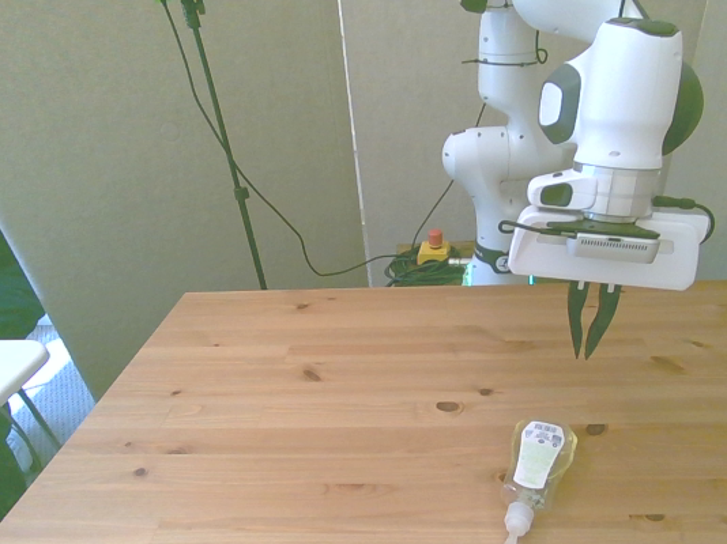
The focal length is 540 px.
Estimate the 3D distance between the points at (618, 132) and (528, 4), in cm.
30.1
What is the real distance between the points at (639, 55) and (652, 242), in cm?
18.2
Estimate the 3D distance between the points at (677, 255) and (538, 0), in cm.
37.8
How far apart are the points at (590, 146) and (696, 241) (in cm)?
14.9
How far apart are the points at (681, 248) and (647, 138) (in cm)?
12.3
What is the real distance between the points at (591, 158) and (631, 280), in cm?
14.0
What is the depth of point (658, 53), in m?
0.477
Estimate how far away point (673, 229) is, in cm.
55.2
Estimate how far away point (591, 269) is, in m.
0.584
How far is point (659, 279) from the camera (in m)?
0.575
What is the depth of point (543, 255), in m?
0.587
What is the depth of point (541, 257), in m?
0.589
